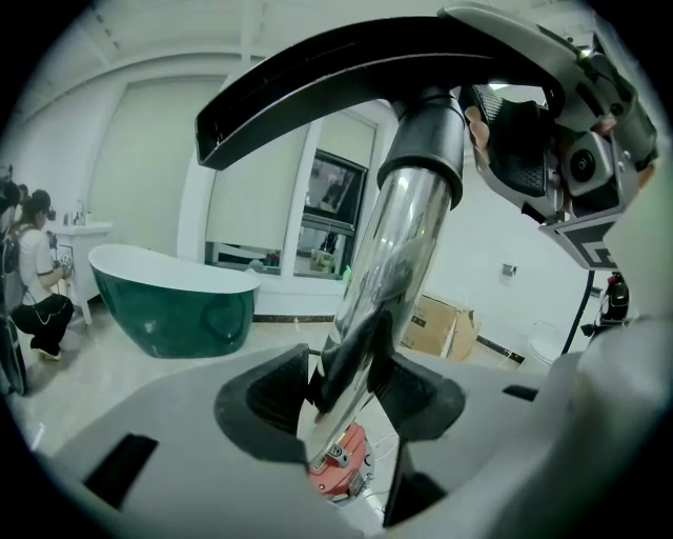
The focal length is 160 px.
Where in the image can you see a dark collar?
(423,142)

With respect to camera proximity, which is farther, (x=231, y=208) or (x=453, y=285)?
(x=453, y=285)

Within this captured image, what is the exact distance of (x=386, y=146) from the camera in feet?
5.273

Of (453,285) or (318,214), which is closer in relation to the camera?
(318,214)

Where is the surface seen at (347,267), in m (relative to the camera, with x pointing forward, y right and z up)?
(1.821, 0.103, -0.018)

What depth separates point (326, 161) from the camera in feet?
5.306

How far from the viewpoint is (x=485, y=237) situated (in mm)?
1653

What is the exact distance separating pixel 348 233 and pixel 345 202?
0.374 m

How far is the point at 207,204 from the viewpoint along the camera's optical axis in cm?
114.0

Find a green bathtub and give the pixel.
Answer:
(174,299)

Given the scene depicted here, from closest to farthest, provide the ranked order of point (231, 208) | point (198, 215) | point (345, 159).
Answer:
point (198, 215) → point (231, 208) → point (345, 159)

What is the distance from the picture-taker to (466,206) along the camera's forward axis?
6.142ft

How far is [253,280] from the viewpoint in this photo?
3.758 feet

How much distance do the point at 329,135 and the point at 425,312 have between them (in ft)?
6.510

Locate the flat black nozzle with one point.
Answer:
(346, 75)

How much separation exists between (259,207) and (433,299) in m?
1.643

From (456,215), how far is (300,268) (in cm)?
237.2

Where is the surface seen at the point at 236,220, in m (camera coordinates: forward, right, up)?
(1.326, -0.973, 0.435)

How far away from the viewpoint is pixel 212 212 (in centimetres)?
121.6

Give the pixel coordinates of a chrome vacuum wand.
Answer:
(395,263)

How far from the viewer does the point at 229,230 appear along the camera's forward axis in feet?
4.330
